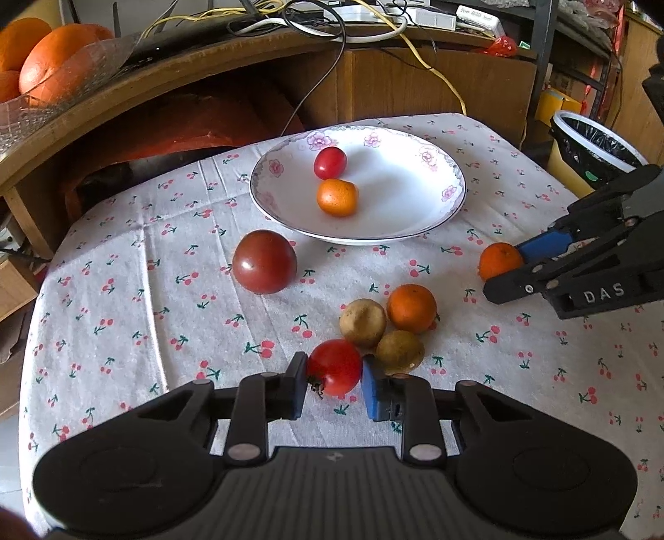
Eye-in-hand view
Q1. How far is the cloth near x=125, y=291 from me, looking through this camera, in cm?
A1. 20.9

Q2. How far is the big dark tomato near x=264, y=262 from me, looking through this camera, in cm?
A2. 18.4

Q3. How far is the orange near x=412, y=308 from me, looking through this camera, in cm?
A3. 17.4

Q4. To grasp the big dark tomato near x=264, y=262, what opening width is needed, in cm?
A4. 4.2

